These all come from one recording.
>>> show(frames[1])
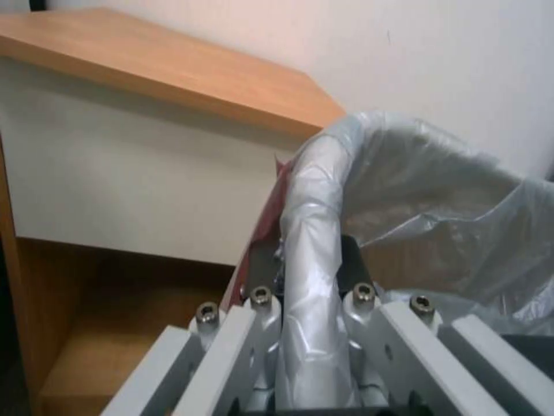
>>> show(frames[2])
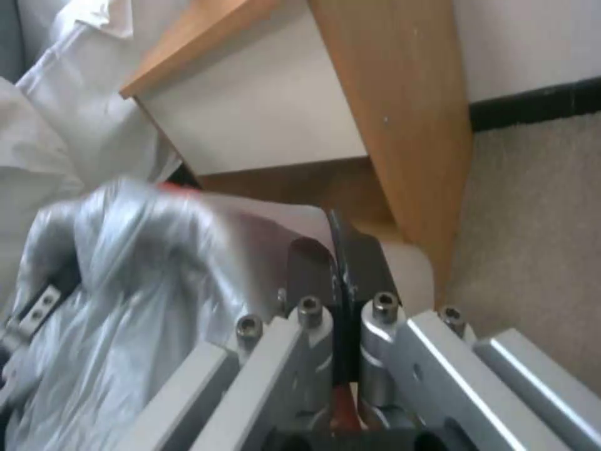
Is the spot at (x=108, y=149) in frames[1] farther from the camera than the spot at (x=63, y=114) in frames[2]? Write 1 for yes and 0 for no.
0
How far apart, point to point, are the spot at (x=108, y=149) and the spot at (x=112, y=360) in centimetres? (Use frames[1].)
31.1
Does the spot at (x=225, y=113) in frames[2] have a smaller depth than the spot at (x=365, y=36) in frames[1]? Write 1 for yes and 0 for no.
1
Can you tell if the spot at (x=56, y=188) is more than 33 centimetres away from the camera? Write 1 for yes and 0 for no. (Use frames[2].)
1
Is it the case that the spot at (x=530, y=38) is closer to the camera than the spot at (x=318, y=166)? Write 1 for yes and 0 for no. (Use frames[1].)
0
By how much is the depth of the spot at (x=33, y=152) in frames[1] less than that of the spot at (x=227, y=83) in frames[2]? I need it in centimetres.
8.7
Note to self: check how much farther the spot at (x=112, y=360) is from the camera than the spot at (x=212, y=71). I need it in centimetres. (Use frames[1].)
10.3
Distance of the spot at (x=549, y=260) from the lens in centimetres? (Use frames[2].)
45.3
